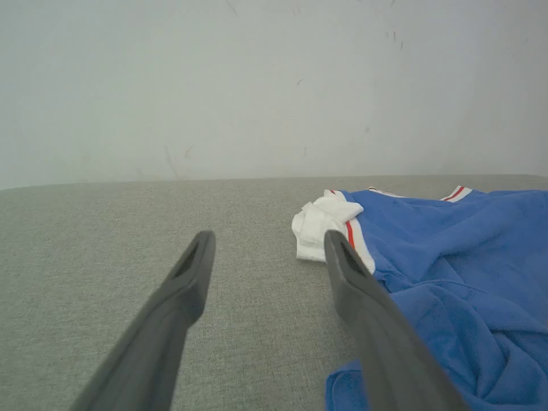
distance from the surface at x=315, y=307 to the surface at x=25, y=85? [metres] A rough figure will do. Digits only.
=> 0.55
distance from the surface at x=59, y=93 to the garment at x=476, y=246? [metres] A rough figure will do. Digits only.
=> 0.62
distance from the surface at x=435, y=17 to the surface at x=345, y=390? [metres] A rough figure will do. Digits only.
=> 0.59
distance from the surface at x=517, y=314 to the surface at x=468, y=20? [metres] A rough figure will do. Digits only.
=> 0.54
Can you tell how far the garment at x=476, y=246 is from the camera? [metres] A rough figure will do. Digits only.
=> 0.27
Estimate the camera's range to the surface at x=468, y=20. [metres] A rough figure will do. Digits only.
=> 0.48
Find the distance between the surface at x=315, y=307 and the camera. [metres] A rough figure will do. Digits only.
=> 0.22
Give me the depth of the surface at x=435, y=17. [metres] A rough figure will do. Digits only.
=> 0.47
